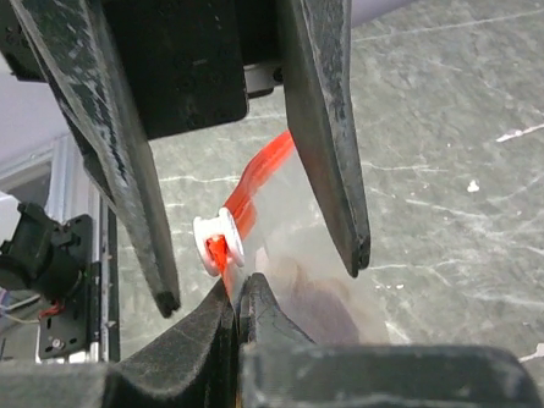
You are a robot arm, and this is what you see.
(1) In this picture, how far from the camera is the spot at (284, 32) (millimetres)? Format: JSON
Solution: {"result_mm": 139}
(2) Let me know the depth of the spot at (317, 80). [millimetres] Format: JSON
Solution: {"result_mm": 118}
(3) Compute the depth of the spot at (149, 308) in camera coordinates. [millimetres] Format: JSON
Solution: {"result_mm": 569}
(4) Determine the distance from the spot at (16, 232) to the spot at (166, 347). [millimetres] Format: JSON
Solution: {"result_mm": 504}
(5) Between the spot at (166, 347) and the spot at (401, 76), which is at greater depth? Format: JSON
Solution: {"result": "spot at (401, 76)"}
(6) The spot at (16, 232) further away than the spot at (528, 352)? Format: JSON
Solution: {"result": true}
